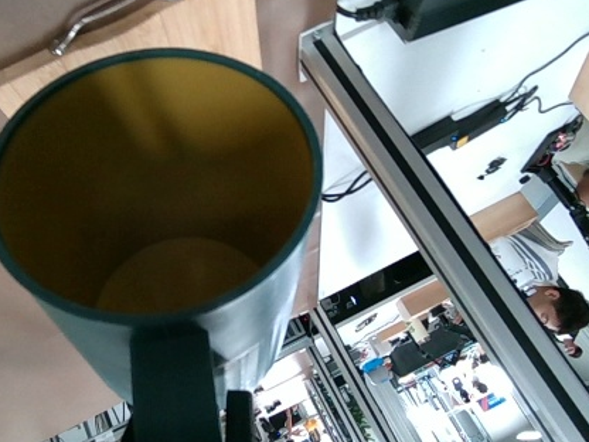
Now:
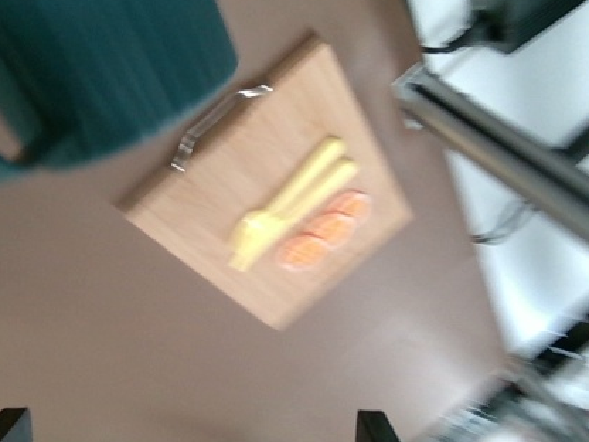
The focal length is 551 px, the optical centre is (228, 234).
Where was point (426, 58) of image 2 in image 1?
[336, 18]
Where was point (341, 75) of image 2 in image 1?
[254, 8]
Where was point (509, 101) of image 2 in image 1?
[389, 81]
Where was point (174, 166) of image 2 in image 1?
[54, 49]
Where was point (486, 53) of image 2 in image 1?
[386, 30]
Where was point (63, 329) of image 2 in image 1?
out of view
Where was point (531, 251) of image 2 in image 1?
[357, 214]
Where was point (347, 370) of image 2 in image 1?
hidden
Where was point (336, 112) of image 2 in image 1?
[236, 43]
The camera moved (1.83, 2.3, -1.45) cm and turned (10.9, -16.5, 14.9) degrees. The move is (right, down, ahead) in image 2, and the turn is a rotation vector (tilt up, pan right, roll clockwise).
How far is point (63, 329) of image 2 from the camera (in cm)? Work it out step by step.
Match in image 1: out of view, so can't triangulate
Depth by eye ≈ 57.7 cm
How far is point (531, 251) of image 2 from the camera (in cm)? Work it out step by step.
Match in image 1: (357, 214)
Lens distortion: small
With the camera's turn undone = (357, 214) rotated by (-10.9, 16.5, -14.9) degrees = (545, 264)
Disparity in x = 545 − 531 = 14 px
Pixels from centre = 545 − 228 = 317 px
Depth = (focal length × move right − pixels from centre × move ahead) ÷ disparity = (551 × 1.83 − 317 × (-1.45)) ÷ 14 = (1008.33 − (-459.65)) ÷ 14 = 1467.98 ÷ 14 = 104.9 cm
